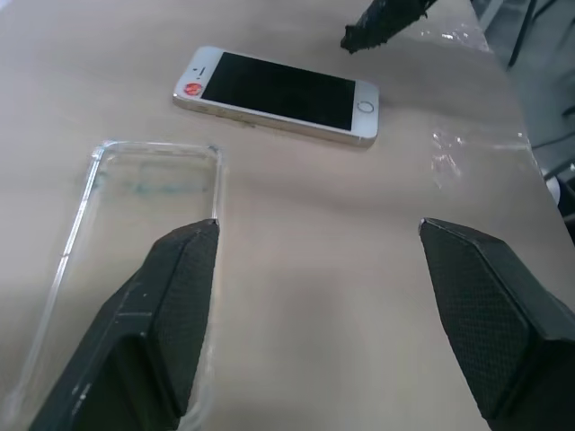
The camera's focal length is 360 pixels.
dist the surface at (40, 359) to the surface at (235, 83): 17 centimeters.
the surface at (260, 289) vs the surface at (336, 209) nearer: The surface at (260, 289).
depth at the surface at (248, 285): 14 centimeters.
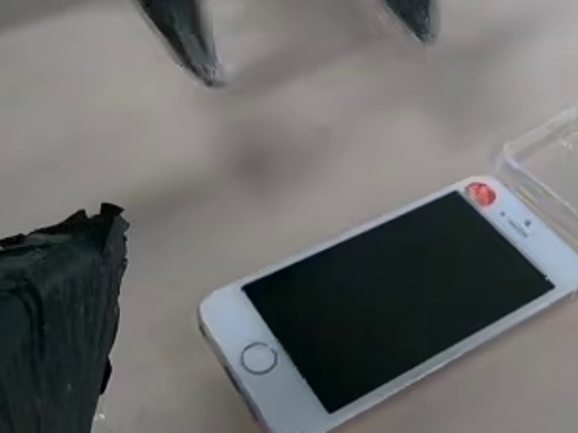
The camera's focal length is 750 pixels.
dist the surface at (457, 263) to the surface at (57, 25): 20 centimeters.
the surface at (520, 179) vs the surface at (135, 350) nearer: The surface at (135, 350).
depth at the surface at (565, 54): 31 centimeters.
